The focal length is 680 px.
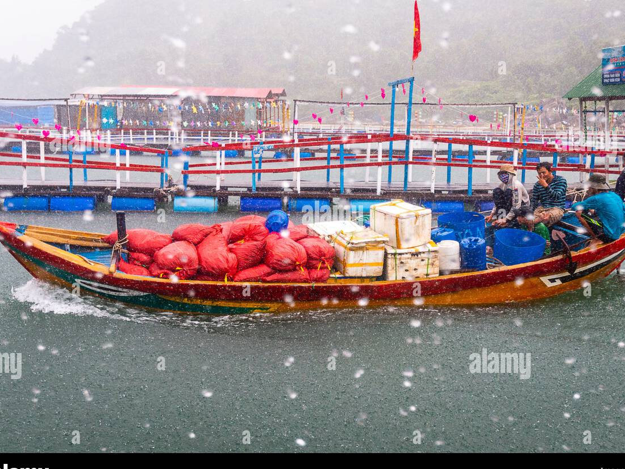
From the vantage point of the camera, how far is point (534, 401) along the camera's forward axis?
7661mm

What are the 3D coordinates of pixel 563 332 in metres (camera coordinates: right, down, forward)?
(3.64, 1.42, 9.76)

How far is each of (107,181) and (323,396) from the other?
16822 millimetres

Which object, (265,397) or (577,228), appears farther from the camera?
(577,228)

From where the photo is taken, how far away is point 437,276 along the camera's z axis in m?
10.2

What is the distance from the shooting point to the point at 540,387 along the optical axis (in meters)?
8.03

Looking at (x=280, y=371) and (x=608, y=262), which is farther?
(x=608, y=262)

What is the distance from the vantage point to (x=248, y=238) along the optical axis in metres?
9.96

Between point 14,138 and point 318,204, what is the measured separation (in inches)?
348

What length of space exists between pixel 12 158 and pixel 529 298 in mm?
37990

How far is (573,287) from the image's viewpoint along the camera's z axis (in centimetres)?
1129

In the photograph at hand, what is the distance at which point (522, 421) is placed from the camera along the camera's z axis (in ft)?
23.6

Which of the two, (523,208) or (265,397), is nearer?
(265,397)

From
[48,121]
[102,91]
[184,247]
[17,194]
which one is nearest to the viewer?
[184,247]

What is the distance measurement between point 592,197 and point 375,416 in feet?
19.8

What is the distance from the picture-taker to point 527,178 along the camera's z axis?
4015 cm

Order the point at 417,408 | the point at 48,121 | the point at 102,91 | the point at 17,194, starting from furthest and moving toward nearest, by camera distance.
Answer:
the point at 48,121
the point at 102,91
the point at 17,194
the point at 417,408

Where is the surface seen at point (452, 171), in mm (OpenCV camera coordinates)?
(8996, -4050, 43557)

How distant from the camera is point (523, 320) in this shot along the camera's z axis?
1015 centimetres

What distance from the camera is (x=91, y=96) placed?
52015 millimetres

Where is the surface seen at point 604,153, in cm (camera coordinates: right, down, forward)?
(851, -237, 1962)

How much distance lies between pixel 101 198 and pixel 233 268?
12259mm
